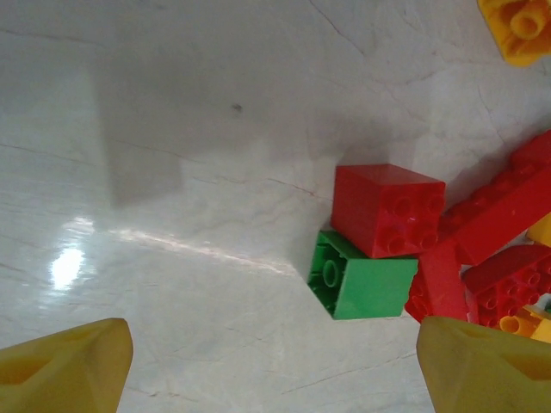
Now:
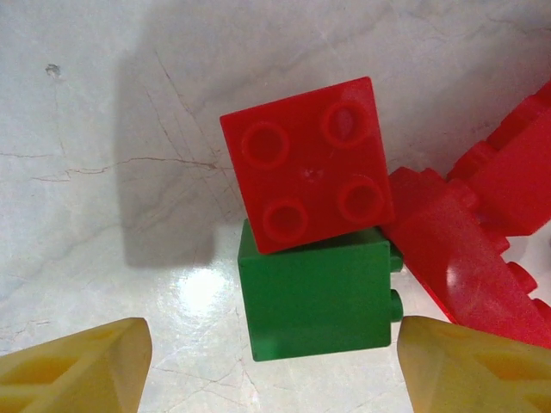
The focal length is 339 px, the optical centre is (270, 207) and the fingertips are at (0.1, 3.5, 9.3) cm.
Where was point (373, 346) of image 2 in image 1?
[392, 316]
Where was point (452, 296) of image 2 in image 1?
[432, 292]
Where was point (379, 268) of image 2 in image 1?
[410, 273]
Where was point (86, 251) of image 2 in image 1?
[207, 235]
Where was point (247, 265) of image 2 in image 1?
[361, 263]
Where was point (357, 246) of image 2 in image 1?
[406, 260]
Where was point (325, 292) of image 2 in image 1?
[383, 283]
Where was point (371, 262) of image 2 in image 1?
[408, 269]
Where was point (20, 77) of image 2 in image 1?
[213, 107]
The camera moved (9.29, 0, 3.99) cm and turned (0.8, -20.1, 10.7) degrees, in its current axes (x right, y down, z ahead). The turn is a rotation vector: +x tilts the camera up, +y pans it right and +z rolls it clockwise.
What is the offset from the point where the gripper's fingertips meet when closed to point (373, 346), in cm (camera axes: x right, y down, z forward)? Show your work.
In image 1: (392, 316)
Lens distortion: small
With the camera's turn undone = (392, 316) rotated by (-0.8, 20.1, -10.7) degrees = (580, 305)
Shift in x = 580 − 373 = 207 px
Pixels from centre = 580 − 270 = 310 px
Depth = (focal length × move right − pixels from centre × move ahead) / shift = (339 × 9.29 − 310 × 3.99) / 207 = (3149.31 − 1236.9) / 207 = 1912.41 / 207 = 9.2 cm
Right of the camera = (x − centre x) × depth / focal length = (373 − 270) × 9.2 / 339 = 2.8 cm
Down from the camera = (y − centre y) × depth / focal length = (346 − 207) × 9.2 / 339 = 3.8 cm
Offset = (right, down, depth) − fingertips = (2.8, 3.8, 9.2) − (0.1, 3.5, 9.3) = (2.7, 0.3, -0.1) cm
Would the fingertips close on that exact spot? maybe
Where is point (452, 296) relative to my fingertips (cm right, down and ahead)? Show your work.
In image 1: (432, 292)
Lens distortion: small
With the camera's turn undone = (432, 292) rotated by (-0.8, 20.1, -10.7) degrees = (637, 269)
Shift in x = 637 − 452 = 185 px
Pixels from centre = 637 − 270 = 367 px
Depth = (focal length × move right − pixels from centre × move ahead) / shift = (339 × 9.29 − 367 × 3.99) / 185 = (3149.31 − 1464.33) / 185 = 1684.98 / 185 = 9.1 cm
Right of the camera = (x − centre x) × depth / focal length = (452 − 270) × 9.1 / 339 = 4.9 cm
Down from the camera = (y − centre y) × depth / focal length = (296 − 207) × 9.1 / 339 = 2.4 cm
Offset = (right, down, depth) − fingertips = (4.9, 2.4, 9.1) − (0.1, 3.5, 9.3) = (4.8, -1.1, -0.2) cm
Would the fingertips close on that exact spot? maybe
